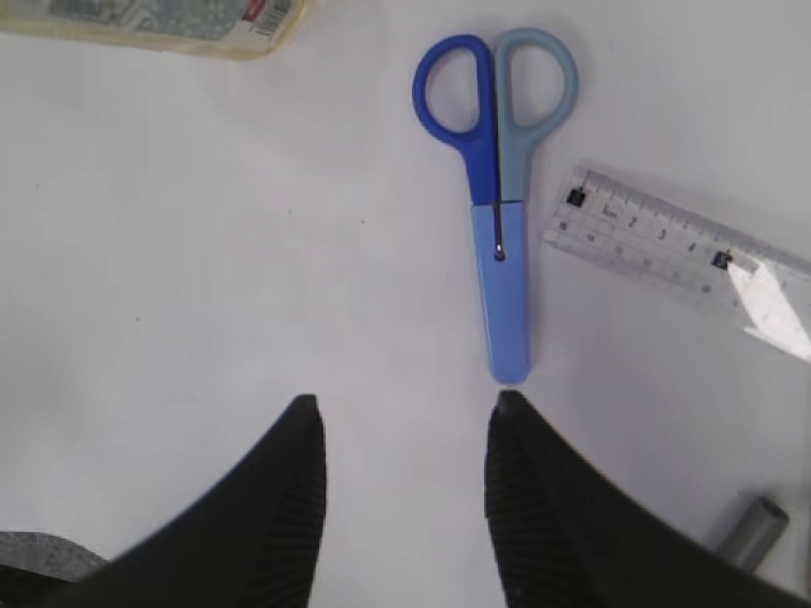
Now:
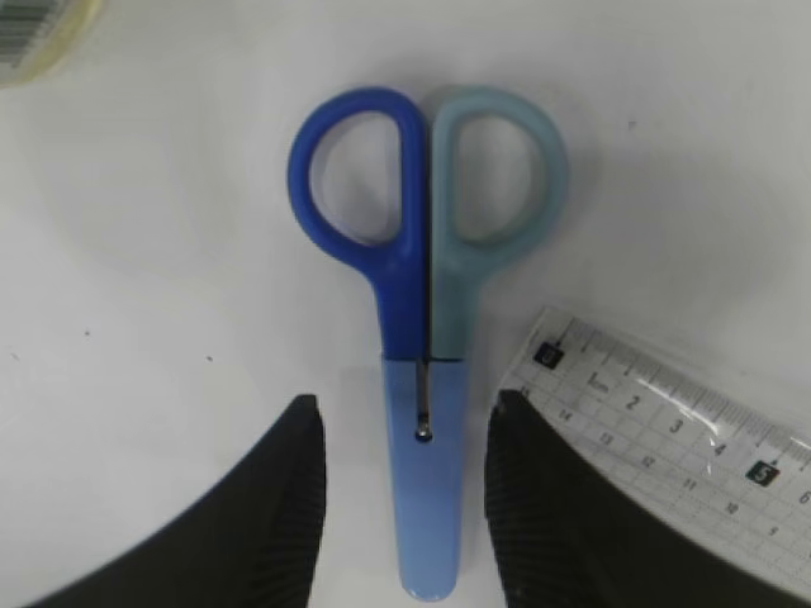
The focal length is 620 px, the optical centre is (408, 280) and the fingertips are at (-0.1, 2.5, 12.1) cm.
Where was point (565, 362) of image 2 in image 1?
[587, 201]
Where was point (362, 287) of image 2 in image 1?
[457, 159]
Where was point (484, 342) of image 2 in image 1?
[535, 195]
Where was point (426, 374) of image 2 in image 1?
[499, 213]
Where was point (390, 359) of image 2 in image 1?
[476, 205]
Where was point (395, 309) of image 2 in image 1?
[478, 171]
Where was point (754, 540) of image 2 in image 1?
[723, 311]
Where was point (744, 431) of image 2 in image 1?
[705, 232]
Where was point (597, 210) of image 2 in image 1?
[598, 97]
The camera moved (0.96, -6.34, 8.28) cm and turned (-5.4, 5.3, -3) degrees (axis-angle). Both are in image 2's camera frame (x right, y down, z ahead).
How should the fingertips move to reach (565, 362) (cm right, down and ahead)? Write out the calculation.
Match in image 1: (587, 201)
Lens distortion: small
Without the rotation = (587, 201) rotated by (5.4, -5.3, 3) degrees = (534, 151)
Shift in y = 151 - 362 = -211 px
Pixels from centre = 151 - 280 = -129 px
Depth = (focal length * move down - pixels from centre * move ahead) / shift = (620 * (-6.34) - (-129) * 8.28) / (-211) = (-3930.8 - (-1068.12)) / (-211) = -2862.68 / (-211) = 13.6 cm
Right of the camera = (x - centre x) * depth / focal length = (565 - 408) * 13.6 / 620 = 3.4 cm
Down from the camera = (y - centre y) * depth / focal length = (362 - 280) * 13.6 / 620 = 1.8 cm
From the fingertips = (right, down, depth) - fingertips = (3.4, 1.8, 13.6) - (-0.1, 2.5, 12.1) = (3.5, -0.7, 1.5) cm
Between the fingers? no
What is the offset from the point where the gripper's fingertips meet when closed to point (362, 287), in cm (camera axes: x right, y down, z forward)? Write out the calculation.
Match in image 1: (457, 159)
Lens distortion: small
Without the rotation = (457, 159) rotated by (5.4, -5.3, 3) degrees = (408, 99)
Shift in y = 99 - 287 = -188 px
Pixels from centre = 99 - 280 = -181 px
Depth = (focal length * move down - pixels from centre * move ahead) / shift = (620 * (-6.34) - (-181) * 8.28) / (-188) = (-3930.8 - (-1498.68)) / (-188) = -2432.12 / (-188) = 12.9 cm
Right of the camera = (x - centre x) * depth / focal length = (362 - 408) * 12.9 / 620 = -1.0 cm
Down from the camera = (y - centre y) * depth / focal length = (287 - 280) * 12.9 / 620 = 0.1 cm
From the fingertips = (right, down, depth) - fingertips = (-1.0, 0.1, 12.9) - (-0.1, 2.5, 12.1) = (-0.9, -2.4, 0.8) cm
Between the fingers? no
